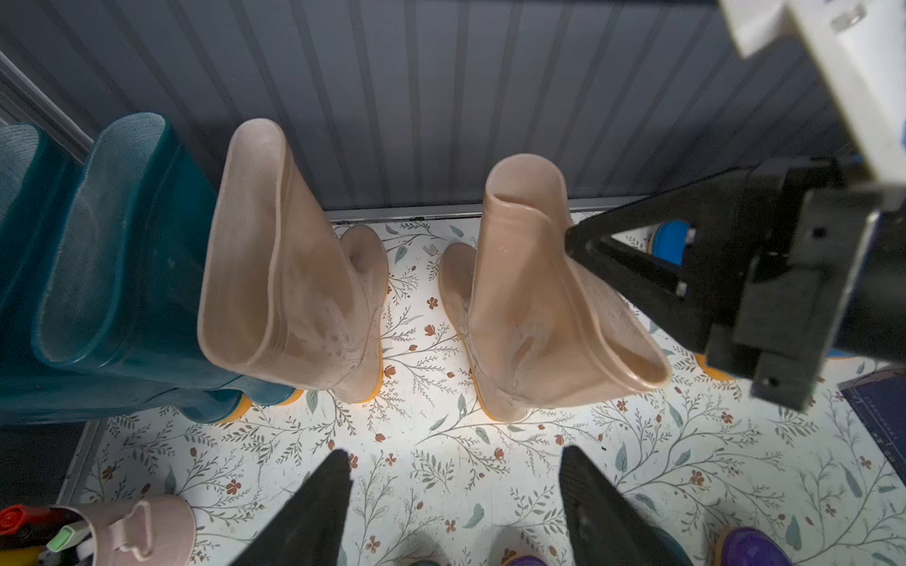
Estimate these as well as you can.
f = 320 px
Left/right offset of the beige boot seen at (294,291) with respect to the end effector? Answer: The arm's lateral step to align the jaws with the beige boot seen at (294,291) is 0.100 meters to the left.
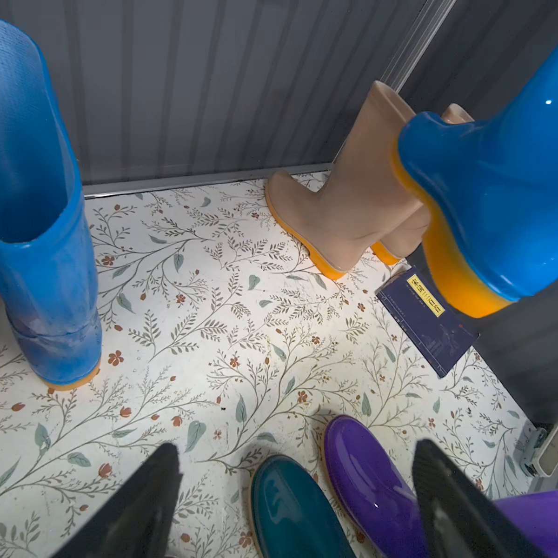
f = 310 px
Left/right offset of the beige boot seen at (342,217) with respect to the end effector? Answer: The arm's lateral step to align the jaws with the beige boot seen at (342,217) is 0.079 meters to the right.
